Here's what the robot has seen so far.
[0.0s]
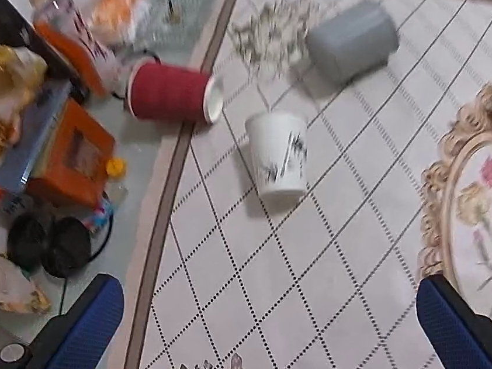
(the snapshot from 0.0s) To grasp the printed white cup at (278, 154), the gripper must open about 60 millimetres.
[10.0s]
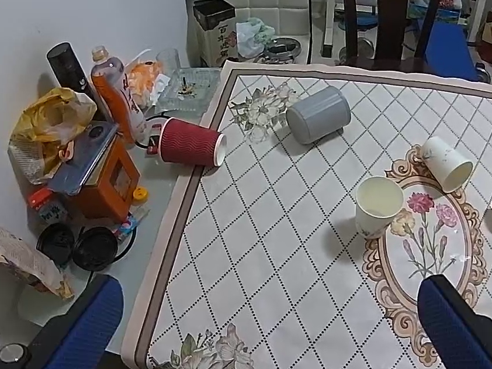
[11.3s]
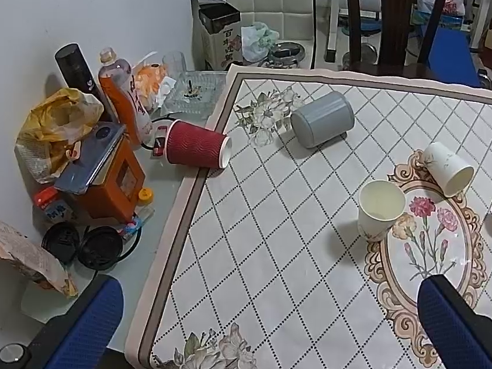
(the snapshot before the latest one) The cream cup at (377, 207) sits 508 millimetres from the camera.
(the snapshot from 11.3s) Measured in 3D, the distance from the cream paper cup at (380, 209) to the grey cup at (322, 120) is 220 millimetres.
